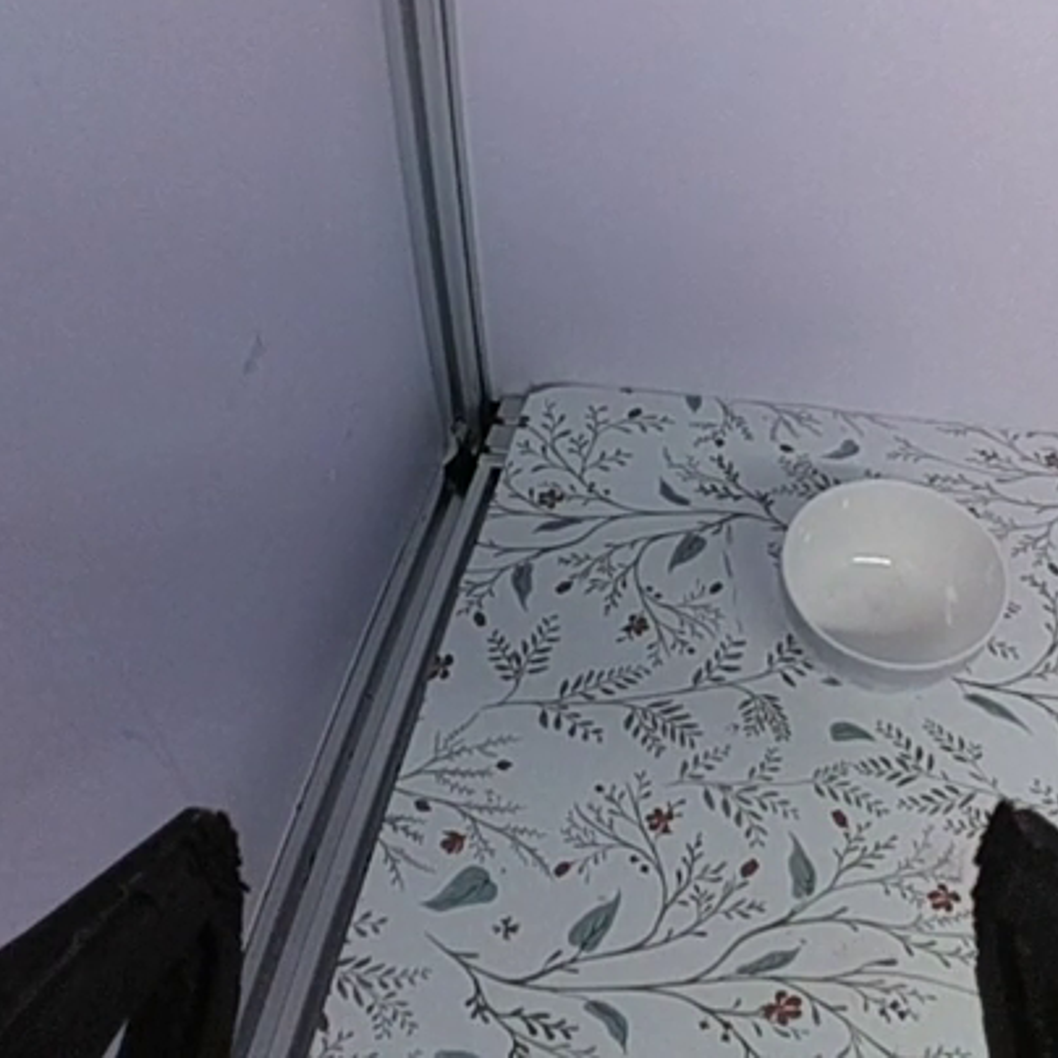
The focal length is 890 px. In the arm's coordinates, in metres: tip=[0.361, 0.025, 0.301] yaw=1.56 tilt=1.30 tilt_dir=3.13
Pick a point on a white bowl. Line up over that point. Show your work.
White bowl: pixel (894, 574)
Going straight down, the gripper lands: below the picture
Offset right in the picture ≈ 0.154 m
Offset up in the picture ≈ 0.252 m
Picture right, in the arm's axes = (cos(yaw), sin(yaw)) = (cos(1.56), sin(1.56)) = (0.011, 1.000)
Picture up, in the arm's axes = (-sin(yaw), cos(yaw)) = (-1.000, 0.011)
Move = offset right × picture right + offset up × picture up = 0.154 × (0.011, 1.000) + 0.252 × (-1.000, 0.011) = (-0.250, 0.157) m
Goal = tip + move = (0.361, 0.025) + (-0.250, 0.157) = (0.111, 0.182) m
Length of the move = √((-0.250)² + 0.157²) = 0.295 m
Lined up before the move (within 0.02 m)? 0.295 ≥ 0.02, so no
